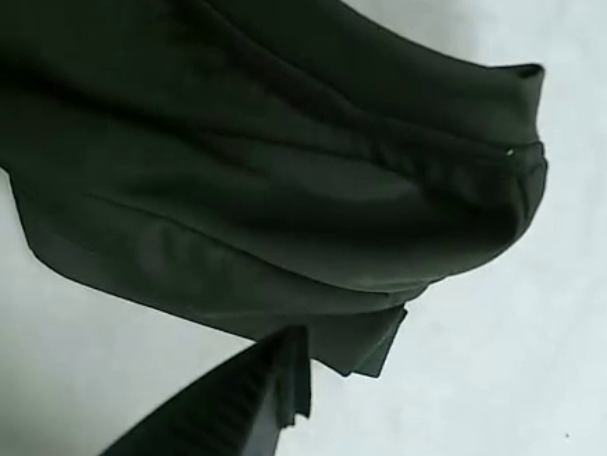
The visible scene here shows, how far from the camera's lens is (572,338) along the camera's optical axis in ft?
0.615

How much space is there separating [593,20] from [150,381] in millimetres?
165

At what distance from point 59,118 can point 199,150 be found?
3.7 cm

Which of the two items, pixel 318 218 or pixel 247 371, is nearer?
pixel 247 371

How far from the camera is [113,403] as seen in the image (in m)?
0.200

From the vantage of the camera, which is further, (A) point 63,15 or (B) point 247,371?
(A) point 63,15

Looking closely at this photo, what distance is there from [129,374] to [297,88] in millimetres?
103

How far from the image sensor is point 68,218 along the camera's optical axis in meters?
0.180

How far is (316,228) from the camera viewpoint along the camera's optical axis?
16.6 centimetres

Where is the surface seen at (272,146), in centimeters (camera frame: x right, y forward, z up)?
(-0.8, 16.6, 2.1)

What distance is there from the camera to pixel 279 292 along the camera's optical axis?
0.176 metres

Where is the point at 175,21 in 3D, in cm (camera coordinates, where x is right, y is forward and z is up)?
(-3.3, 16.7, 5.3)

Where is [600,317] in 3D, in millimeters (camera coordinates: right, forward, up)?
(91, 185, -27)

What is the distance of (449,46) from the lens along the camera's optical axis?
0.549ft

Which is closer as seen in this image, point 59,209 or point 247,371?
point 247,371

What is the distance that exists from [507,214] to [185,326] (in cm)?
10.0

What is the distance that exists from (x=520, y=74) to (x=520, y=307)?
0.070 meters

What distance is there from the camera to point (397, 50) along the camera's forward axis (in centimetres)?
15.4

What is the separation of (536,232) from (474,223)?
0.089ft

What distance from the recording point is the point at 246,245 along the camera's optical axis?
0.558 ft

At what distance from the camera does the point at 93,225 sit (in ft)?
0.590
